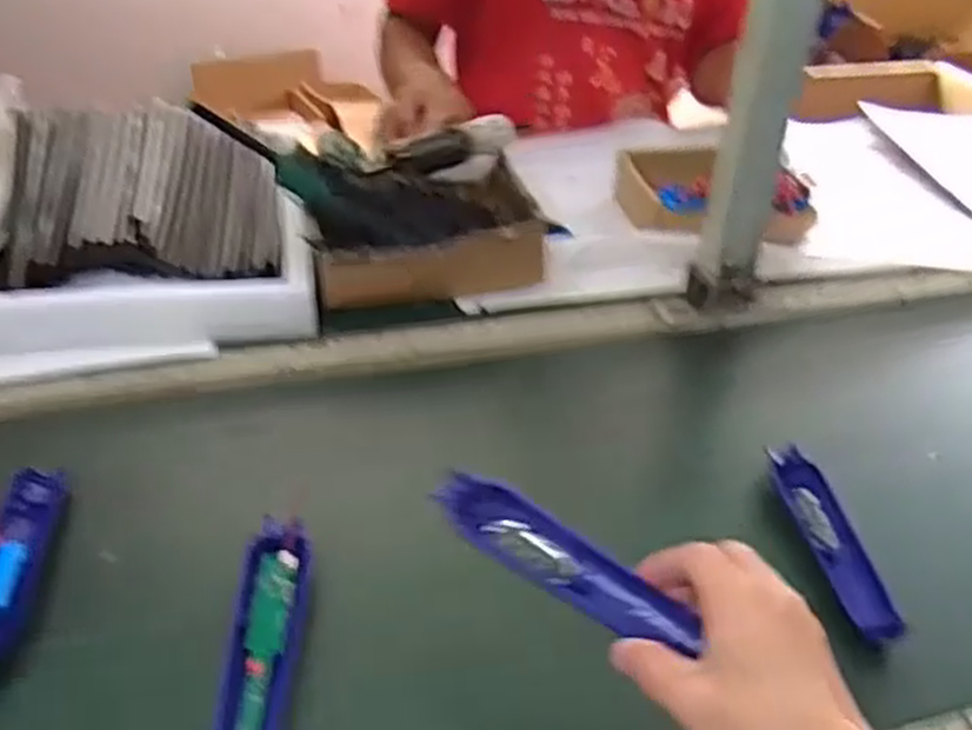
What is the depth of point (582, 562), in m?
0.501
